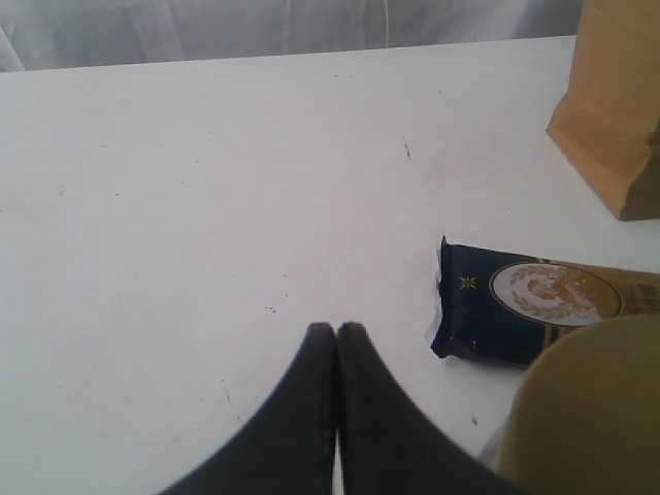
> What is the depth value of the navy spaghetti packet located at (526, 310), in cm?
30.3 cm
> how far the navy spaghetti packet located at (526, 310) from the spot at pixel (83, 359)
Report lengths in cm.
27.9 cm
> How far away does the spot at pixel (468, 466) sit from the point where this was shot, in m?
0.065 m
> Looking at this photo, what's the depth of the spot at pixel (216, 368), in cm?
31.9 cm
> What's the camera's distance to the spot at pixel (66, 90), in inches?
25.6 in
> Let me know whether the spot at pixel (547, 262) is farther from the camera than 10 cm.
Yes
